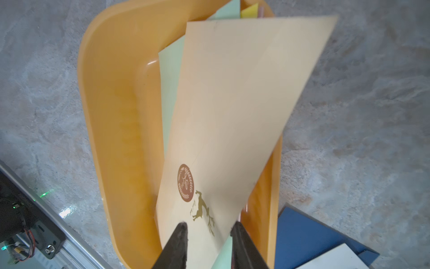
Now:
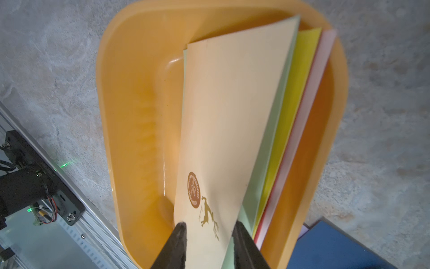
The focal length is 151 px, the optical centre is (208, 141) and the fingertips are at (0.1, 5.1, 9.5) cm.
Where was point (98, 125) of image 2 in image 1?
[77, 148]
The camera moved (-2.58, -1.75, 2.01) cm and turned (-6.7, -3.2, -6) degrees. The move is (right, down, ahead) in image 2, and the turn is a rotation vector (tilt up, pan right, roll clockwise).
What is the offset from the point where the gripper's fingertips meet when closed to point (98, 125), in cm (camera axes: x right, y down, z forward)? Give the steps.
In image 1: (77, 148)
Lens distortion: small
Corrected for the turn = (77, 148) rotated by (6.7, 3.2, 6) degrees = (91, 118)
Disparity in x = 91 - 98 = -7 px, too small to triangulate
Estimated depth ~ 22.8 cm
Right of the camera = (x - centre x) * depth / focal length = (98 - 208) * 22.8 / 151 = -16.6 cm
Down from the camera = (y - centre y) * depth / focal length = (125 - 141) * 22.8 / 151 = -2.4 cm
From the fingertips = (right, down, depth) - fingertips = (-16.6, -2.4, 22.8) - (0.1, 5.1, 9.5) = (-16.7, -7.5, 13.3) cm
Between the fingers? no
